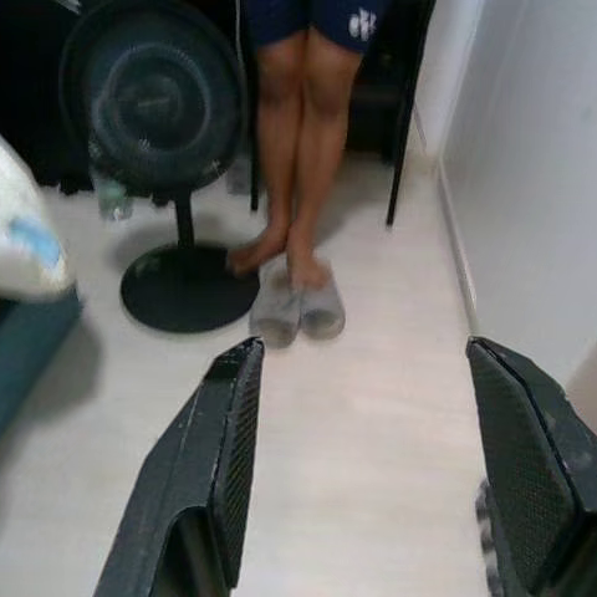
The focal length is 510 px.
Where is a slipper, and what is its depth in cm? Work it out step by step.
Location: (276, 305)
Endpoints: (256, 298), (300, 308)
Size in pixels = √((300 − 256)² + (308 − 298)²) = 45 px
Real size ≈ 10.7 cm
Depth = focal length × real size ÷ size in pixels = 510 × 10.7 ÷ 45 = 121.3 cm
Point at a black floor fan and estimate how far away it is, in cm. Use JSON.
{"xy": [152, 86], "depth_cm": 88.6}
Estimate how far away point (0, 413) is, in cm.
86.1
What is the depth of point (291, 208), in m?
1.278
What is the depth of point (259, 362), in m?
0.105
